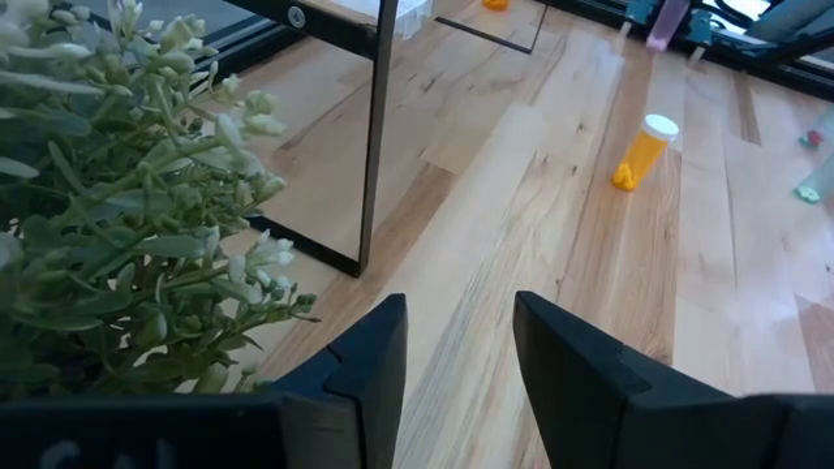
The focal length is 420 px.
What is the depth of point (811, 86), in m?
0.586
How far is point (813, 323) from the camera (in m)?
0.297
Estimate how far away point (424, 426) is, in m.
0.205
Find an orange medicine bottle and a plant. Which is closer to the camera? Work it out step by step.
Orange medicine bottle: pixel (658, 132), depth ≈ 31.9 cm
Plant: pixel (132, 188), depth ≈ 9.1 cm
Compare the depths: 9.1 < 31.9
Answer: plant
